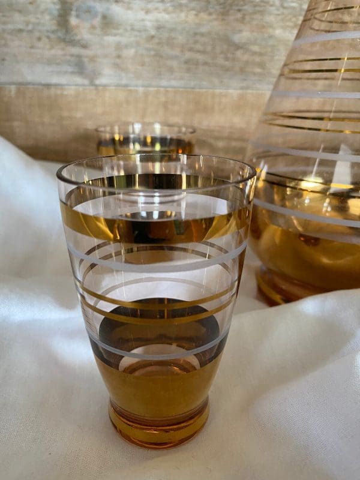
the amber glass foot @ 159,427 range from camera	0.255 meters
